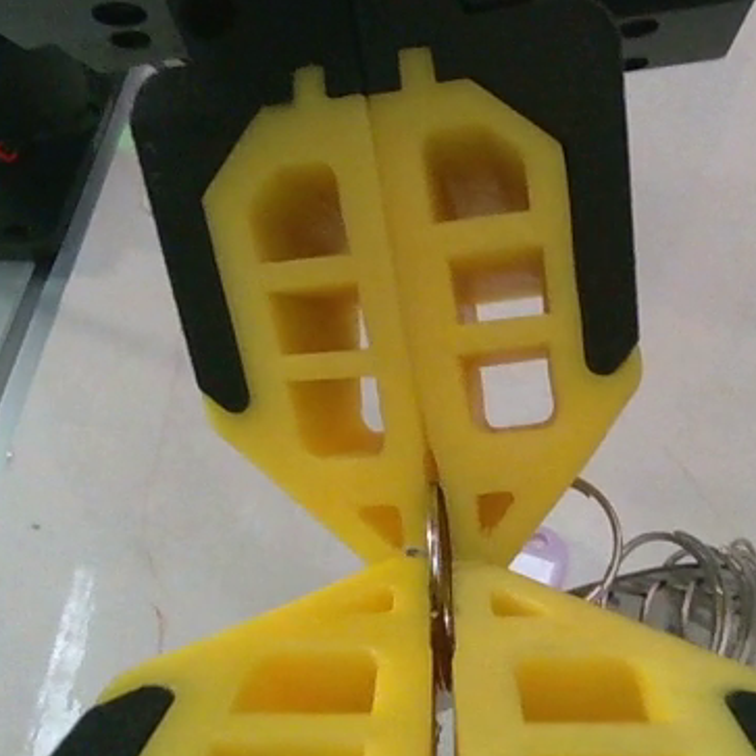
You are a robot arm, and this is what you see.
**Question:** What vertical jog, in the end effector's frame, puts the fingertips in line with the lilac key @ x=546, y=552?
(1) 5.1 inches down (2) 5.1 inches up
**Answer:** (1)

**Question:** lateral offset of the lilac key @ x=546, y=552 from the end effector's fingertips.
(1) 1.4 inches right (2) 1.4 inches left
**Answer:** (1)

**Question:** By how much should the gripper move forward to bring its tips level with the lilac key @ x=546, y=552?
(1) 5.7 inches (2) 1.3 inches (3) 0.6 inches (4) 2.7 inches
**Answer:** (1)

